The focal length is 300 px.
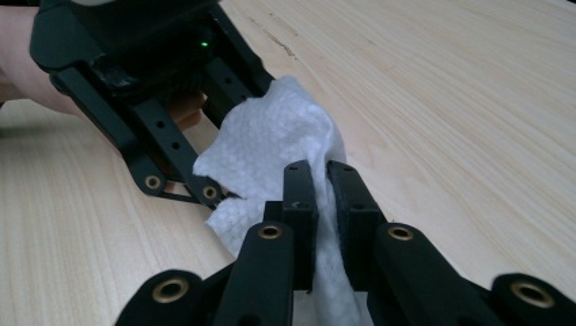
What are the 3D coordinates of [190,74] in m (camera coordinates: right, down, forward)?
(-0.044, -0.040, 0.134)

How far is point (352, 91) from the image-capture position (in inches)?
10.21

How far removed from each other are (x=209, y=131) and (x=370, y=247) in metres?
0.183

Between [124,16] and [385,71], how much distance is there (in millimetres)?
234

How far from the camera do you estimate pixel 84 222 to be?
7.36 inches

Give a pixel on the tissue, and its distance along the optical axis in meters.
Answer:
(272, 143), 0.111 meters

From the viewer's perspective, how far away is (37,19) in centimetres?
10.6

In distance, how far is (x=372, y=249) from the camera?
69 millimetres

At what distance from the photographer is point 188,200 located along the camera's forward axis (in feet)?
0.416

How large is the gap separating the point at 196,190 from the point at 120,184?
114 millimetres

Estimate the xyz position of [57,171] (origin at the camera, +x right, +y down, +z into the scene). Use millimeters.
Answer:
(-166, 7, 211)

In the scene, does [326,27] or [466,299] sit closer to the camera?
[466,299]

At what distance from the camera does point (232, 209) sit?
106 mm

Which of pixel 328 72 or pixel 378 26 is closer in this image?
pixel 328 72

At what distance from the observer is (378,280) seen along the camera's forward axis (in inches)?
2.55

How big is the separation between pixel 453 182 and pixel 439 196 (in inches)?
0.65

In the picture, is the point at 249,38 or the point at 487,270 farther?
the point at 249,38

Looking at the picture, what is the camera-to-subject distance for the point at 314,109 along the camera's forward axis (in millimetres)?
101

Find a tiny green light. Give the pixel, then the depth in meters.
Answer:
(205,45), 0.129 meters
